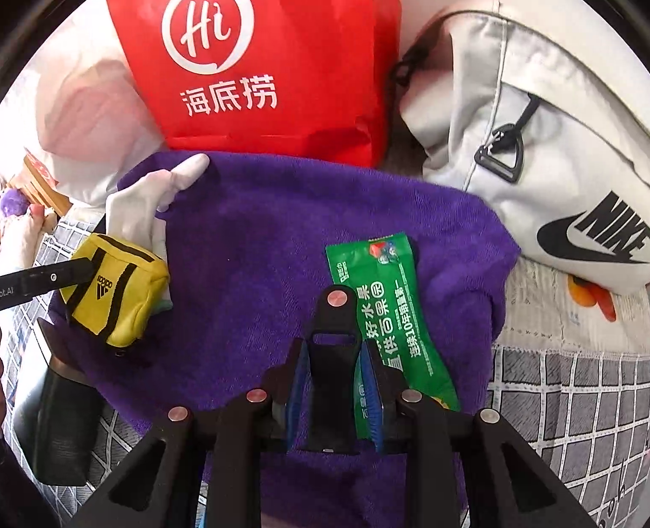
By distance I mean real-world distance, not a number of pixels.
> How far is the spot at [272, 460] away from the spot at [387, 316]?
~4 in
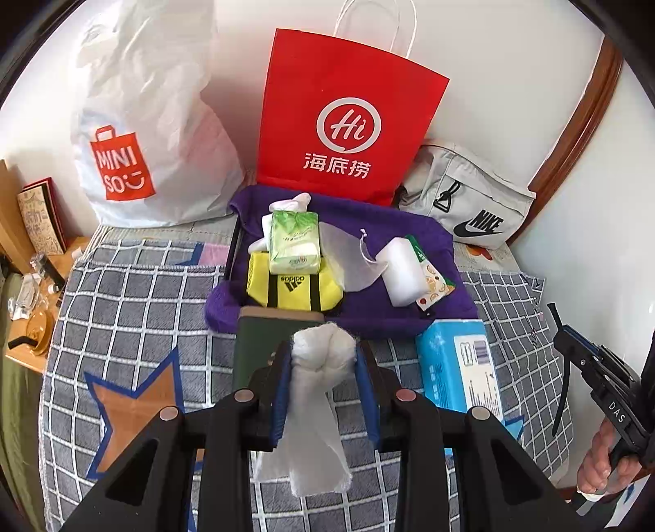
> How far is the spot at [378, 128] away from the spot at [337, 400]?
~13 in
